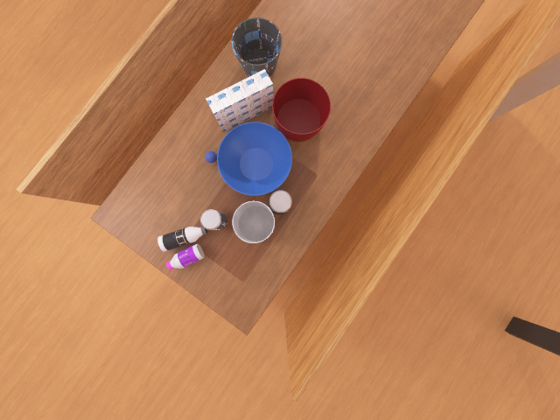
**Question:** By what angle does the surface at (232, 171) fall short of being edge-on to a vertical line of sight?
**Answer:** 43°.

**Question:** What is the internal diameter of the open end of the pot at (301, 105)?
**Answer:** 7.4 inches.

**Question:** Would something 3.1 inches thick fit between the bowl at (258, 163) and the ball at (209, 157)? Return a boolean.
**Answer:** False

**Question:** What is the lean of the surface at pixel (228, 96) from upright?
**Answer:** 90°.

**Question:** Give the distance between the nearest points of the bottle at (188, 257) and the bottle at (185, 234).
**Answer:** 0.4 inches.

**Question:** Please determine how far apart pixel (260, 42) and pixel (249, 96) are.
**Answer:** 11.7 inches.

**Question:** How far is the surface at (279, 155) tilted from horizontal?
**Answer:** 47°.

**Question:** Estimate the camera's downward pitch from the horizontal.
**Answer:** 85°.

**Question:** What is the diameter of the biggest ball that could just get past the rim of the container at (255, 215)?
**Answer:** 5.0 inches.

